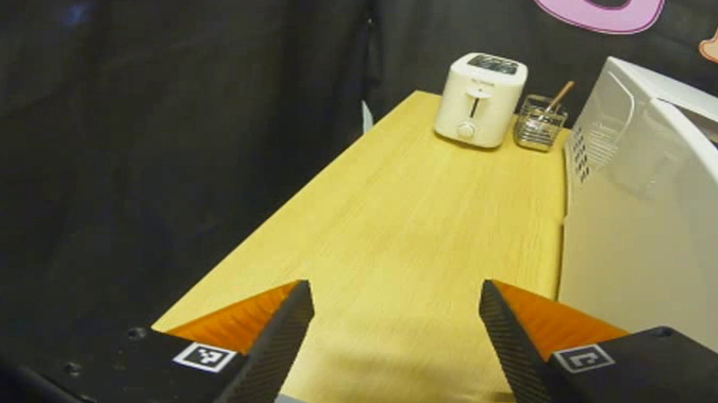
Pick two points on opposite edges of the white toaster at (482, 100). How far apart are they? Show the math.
Physical size ~ 11.9 cm
Endpoints: (443, 91), (514, 109)
Apparent size = sqrt((514 - 443)**2 + (109 - 91)**2) = 73 px
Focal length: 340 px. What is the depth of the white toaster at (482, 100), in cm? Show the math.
Depth = focal length * physical size / apparent size = 340 * 11.9 / 73 = 55.4 cm
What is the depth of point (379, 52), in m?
0.75
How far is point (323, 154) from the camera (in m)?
0.79
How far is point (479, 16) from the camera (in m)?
0.65
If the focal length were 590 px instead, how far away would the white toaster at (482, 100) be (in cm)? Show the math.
Depth = focal length * physical size / apparent size = 590 * 11.9 / 73 = 96.2 cm
